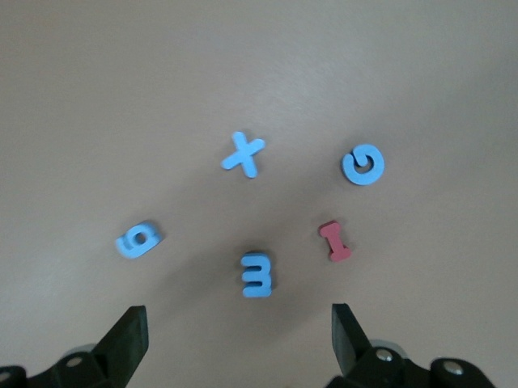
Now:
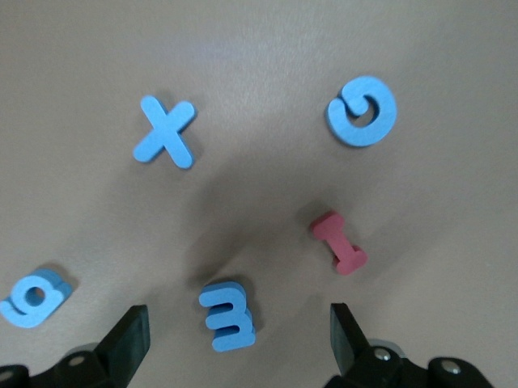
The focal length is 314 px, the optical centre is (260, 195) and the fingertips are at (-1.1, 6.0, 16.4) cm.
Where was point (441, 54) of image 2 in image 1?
[417, 139]
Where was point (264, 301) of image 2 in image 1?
[281, 269]
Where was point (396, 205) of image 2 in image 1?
[375, 225]
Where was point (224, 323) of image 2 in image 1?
[253, 278]
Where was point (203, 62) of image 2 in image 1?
[275, 117]
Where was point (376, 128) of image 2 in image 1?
[370, 176]
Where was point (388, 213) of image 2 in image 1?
[368, 229]
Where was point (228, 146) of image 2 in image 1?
[279, 169]
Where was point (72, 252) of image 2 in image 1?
[168, 215]
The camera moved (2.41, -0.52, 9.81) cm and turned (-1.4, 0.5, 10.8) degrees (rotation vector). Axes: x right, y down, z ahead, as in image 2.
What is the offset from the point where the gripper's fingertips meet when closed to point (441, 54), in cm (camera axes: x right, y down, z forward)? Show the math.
In image 1: (417, 139)
Lens distortion: small
Without the rotation = (417, 139) rotated by (1.4, -0.5, -10.8) degrees = (401, 103)
Disparity in y = 103 - 54 = 49 px
Pixels from centre = 103 - 195 = -92 px
Depth = (focal length × move down - pixels from centre × move ahead) / disparity = (314 × (-0.52) - (-92) × 9.81) / 49 = (-163.28 - (-902.52)) / 49 = 739.24 / 49 = 15.1 cm
Right of the camera ≈ 8.8 cm
Down from the camera ≈ -6.9 cm
From the fingertips = (right, down, depth) - fingertips = (8.8, -6.9, 15.1) - (-1.1, 6.0, 16.4) = (9.9, -12.9, -1.3) cm
Between the fingers? no
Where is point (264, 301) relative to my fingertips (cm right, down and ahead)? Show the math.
In image 1: (281, 269)
Lens distortion: small
Without the rotation = (281, 269) rotated by (1.4, -0.5, -10.8) degrees = (291, 256)
Disparity in y = 256 - 301 = -45 px
Pixels from centre = 256 - 195 = 61 px
Depth = (focal length × move down - pixels from centre × move ahead) / disparity = (314 × (-0.52) - 61 × 9.81) / (-45) = (-163.28 - 598.41) / (-45) = -761.69 / (-45) = 16.9 cm
Right of the camera = (x - centre x) × depth / focal length = (264 - 260) × 16.9 / 314 = 0.2 cm
Down from the camera = (y - centre y) × depth / focal length = (301 - 195) × 16.9 / 314 = 5.7 cm
From the fingertips = (right, down, depth) - fingertips = (0.2, 5.7, 16.9) - (-1.1, 6.0, 16.4) = (1.3, -0.3, 0.5) cm
Between the fingers? maybe
